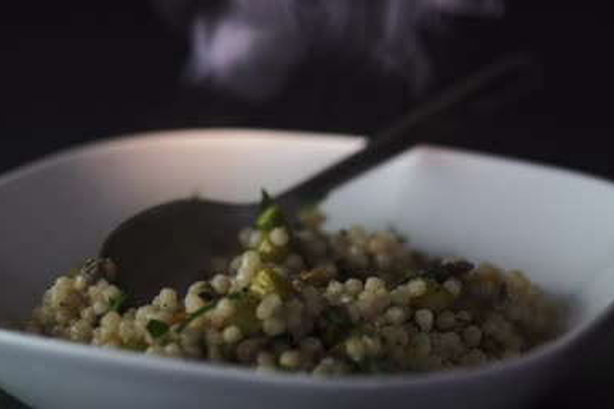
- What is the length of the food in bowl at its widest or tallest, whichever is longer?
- 14.7 cm
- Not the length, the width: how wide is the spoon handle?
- 1.1 cm
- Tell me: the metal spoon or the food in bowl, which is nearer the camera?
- the food in bowl
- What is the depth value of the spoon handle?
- 67.4 cm
